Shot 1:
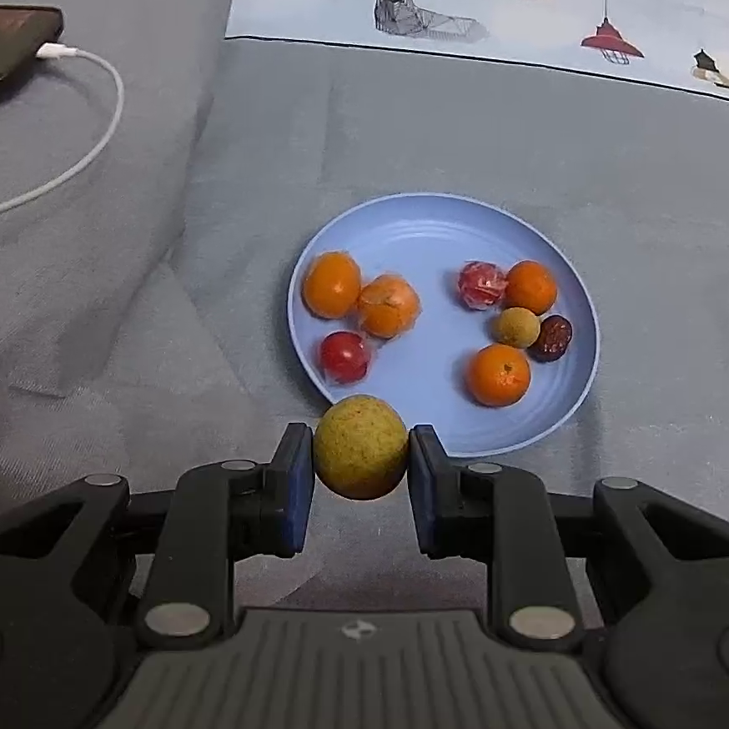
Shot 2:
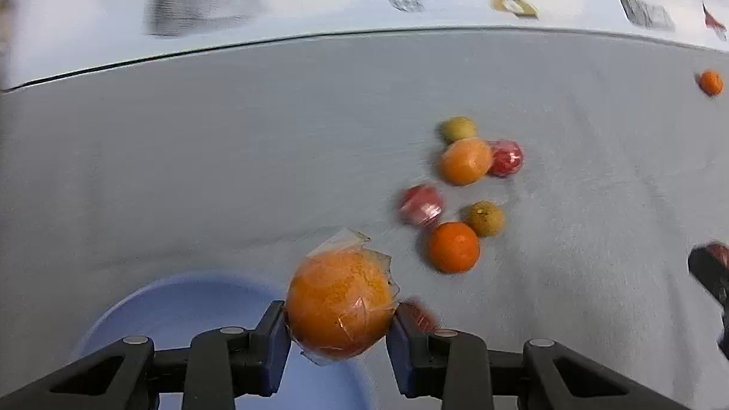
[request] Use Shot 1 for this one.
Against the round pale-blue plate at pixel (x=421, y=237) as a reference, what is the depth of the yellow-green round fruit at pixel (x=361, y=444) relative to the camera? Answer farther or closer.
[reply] Closer.
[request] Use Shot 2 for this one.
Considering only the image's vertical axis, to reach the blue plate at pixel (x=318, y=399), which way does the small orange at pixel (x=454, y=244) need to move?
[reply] Down.
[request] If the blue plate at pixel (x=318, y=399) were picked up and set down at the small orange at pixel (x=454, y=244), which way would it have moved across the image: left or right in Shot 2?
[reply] Right.
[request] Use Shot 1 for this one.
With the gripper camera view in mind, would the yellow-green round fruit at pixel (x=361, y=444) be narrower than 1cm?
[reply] No.
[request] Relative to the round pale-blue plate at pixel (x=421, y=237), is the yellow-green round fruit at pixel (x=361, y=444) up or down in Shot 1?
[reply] Down.
